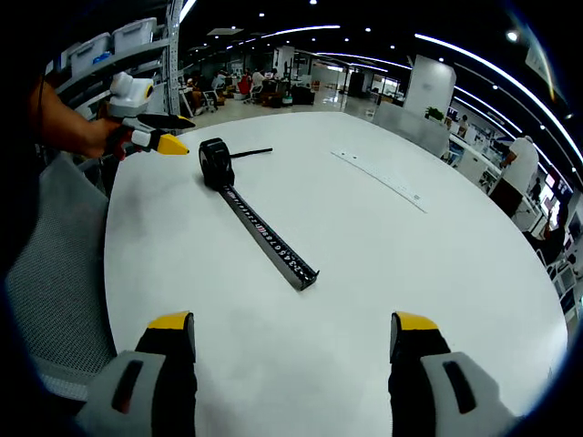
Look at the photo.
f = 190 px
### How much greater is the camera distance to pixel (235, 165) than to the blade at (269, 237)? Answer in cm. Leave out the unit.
15.4

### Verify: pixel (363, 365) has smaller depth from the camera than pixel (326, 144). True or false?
True

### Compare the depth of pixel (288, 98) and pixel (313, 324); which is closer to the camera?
pixel (313, 324)

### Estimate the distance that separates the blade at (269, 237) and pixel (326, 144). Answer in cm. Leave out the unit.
42.5

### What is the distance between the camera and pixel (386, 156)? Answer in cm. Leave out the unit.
56.4

